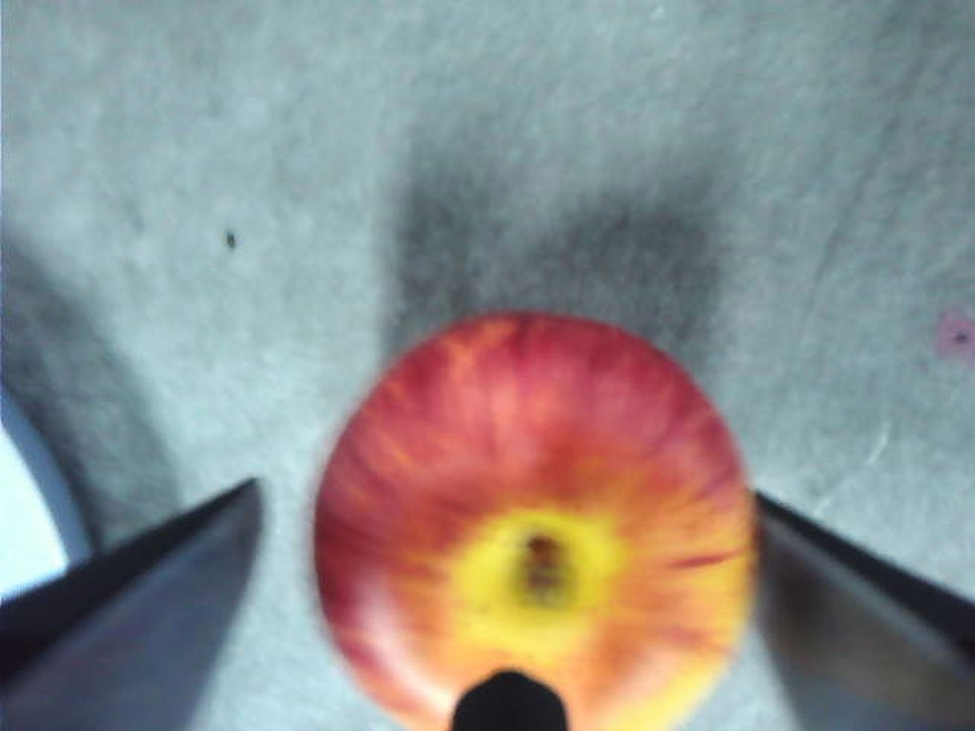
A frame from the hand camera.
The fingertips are 28 mm off the work surface.
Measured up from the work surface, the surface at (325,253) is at 0 mm.
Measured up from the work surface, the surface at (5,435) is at 19 mm.
